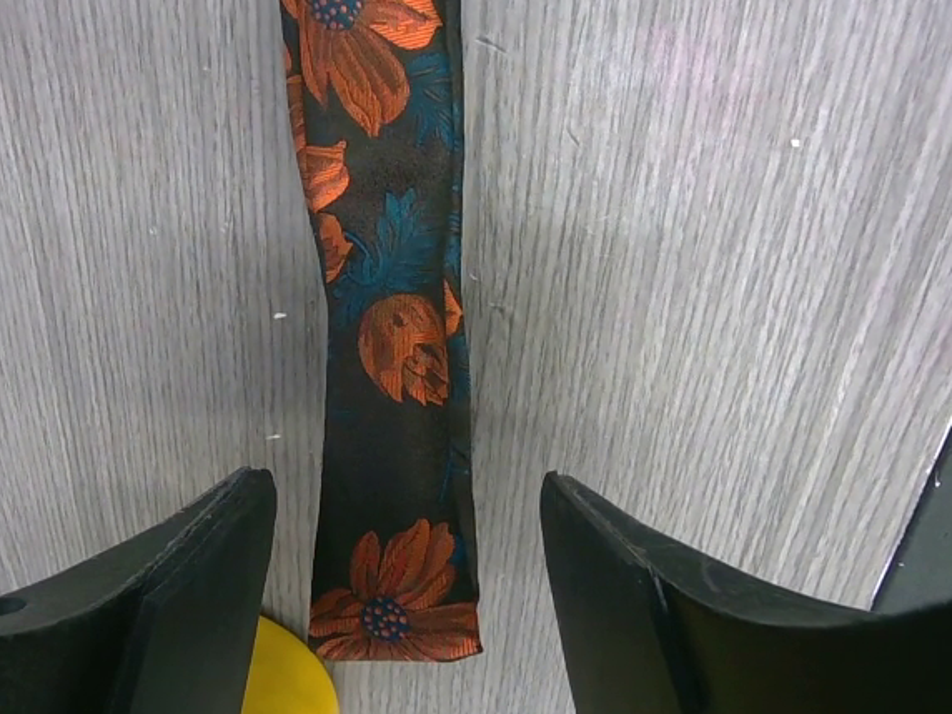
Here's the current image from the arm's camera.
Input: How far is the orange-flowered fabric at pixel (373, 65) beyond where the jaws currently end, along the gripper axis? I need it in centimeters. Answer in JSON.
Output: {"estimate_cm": 5.1}
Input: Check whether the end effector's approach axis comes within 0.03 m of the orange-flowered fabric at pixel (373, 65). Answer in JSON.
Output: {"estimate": false}
